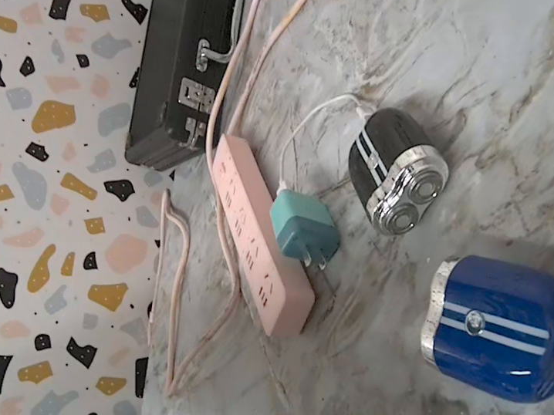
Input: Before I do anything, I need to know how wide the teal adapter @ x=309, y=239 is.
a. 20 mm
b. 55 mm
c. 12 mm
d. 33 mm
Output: b. 55 mm
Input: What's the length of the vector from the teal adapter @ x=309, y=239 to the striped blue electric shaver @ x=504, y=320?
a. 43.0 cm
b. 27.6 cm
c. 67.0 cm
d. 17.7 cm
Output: d. 17.7 cm
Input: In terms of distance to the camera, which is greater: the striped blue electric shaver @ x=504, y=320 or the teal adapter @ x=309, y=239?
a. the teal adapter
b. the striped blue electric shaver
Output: a. the teal adapter
